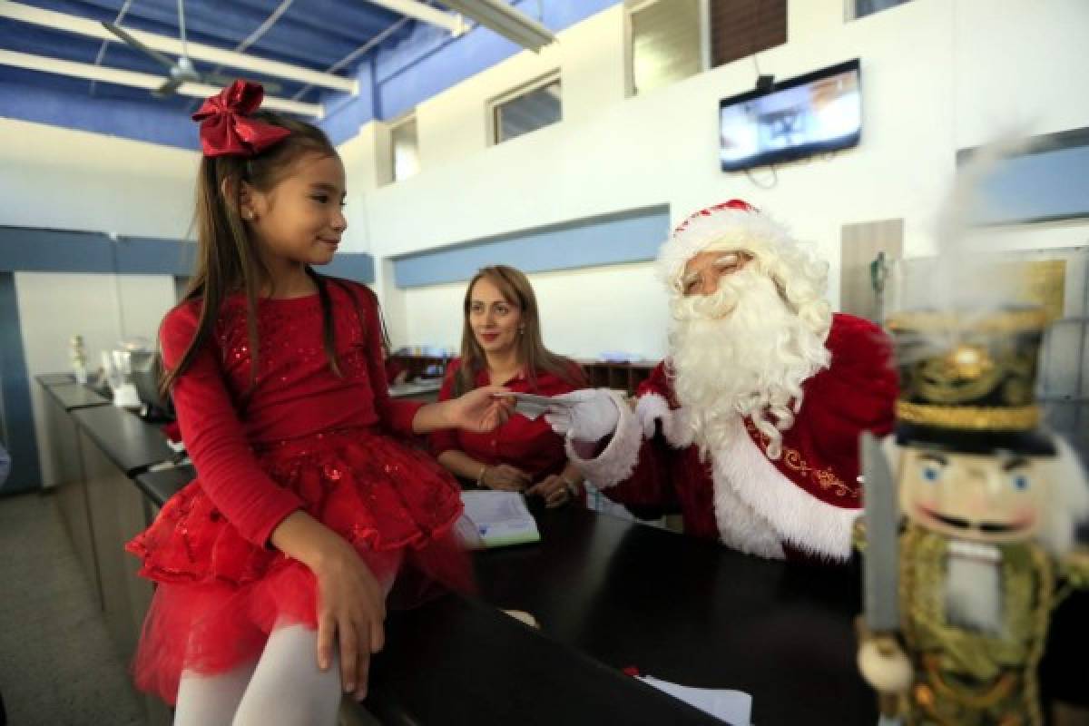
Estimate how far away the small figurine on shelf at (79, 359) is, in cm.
417.6
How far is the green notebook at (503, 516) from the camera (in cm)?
118.4
